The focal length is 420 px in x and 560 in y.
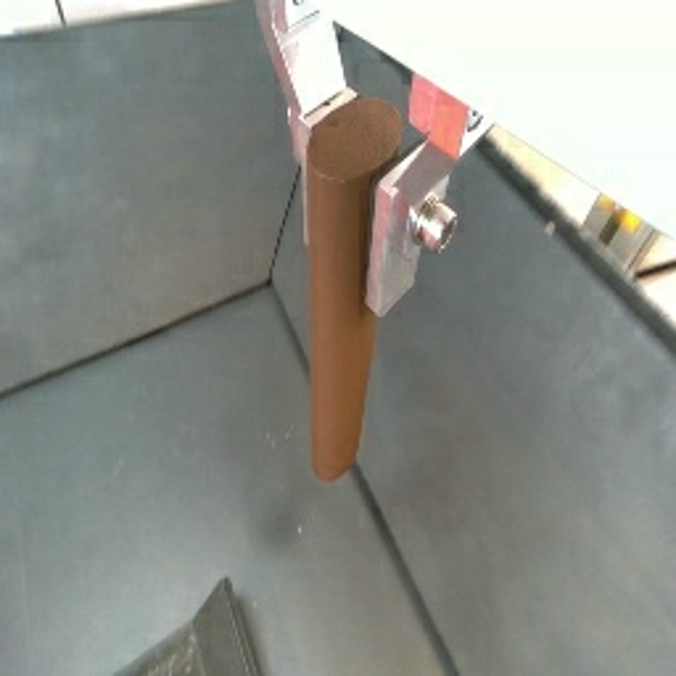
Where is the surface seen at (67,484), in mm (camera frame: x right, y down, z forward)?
(-211, 87, 329)

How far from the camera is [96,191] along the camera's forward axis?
367 millimetres

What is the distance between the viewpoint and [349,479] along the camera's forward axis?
1.142ft

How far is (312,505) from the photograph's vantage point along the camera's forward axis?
13.20 inches

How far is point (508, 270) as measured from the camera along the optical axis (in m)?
0.298

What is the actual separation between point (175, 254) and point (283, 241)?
0.108 meters

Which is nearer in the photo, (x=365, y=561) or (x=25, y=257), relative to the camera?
(x=365, y=561)

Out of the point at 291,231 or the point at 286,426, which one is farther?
the point at 291,231

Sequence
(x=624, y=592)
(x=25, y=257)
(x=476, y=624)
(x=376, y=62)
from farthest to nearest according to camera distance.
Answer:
(x=376, y=62), (x=25, y=257), (x=476, y=624), (x=624, y=592)

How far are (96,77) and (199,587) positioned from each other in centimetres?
33.3

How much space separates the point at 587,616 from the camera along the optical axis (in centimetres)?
24.1

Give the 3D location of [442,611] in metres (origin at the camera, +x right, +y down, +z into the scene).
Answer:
(0.078, 0.142, 0.288)

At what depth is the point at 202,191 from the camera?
1.319 ft

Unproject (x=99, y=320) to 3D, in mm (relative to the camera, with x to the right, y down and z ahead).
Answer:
(-213, -14, 379)

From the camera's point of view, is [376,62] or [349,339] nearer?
[349,339]

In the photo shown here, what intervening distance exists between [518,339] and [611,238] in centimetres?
9.6

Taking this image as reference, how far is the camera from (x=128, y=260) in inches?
15.08

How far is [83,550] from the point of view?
0.306 m

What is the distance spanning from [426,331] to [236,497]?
0.182m

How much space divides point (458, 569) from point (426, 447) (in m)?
0.066

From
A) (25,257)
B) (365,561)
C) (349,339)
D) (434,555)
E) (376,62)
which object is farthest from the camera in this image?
(376,62)

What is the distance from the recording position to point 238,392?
0.381m

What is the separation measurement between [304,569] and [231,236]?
0.815ft
